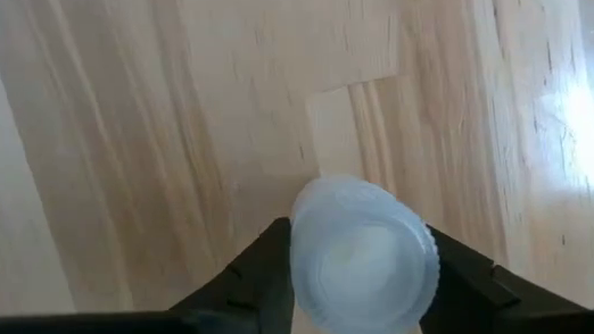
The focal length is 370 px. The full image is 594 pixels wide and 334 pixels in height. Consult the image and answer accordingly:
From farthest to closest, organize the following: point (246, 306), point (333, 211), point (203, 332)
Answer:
point (333, 211)
point (246, 306)
point (203, 332)

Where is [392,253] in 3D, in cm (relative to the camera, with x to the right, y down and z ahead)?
(2.1, 1.9, 7.9)

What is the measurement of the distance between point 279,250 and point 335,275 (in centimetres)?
1.4

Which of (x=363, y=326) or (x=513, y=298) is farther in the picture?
(x=363, y=326)

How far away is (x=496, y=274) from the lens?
69mm

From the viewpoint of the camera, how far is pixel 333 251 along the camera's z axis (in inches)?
3.08

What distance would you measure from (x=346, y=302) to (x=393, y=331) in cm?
1.3

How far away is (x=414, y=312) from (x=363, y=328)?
0.47 inches

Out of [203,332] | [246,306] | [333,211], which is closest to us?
[203,332]

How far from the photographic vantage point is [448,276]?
0.240ft

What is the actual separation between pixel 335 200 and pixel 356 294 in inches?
0.83

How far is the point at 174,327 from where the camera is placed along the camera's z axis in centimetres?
3.6

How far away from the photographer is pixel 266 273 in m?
0.072

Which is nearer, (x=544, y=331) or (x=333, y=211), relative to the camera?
(x=544, y=331)

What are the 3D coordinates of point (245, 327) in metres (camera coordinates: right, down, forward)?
(-0.007, 0.024, 0.054)

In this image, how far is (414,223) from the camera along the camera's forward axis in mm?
81

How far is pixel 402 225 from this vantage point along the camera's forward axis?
79 mm

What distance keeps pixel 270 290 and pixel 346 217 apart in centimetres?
2.2

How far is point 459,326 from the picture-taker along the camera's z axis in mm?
69

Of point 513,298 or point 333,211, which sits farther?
point 333,211

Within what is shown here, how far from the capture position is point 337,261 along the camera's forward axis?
0.257 feet

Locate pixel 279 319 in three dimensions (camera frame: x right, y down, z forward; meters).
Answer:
(-0.003, 0.031, 0.076)

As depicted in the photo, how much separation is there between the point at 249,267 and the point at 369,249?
0.025m
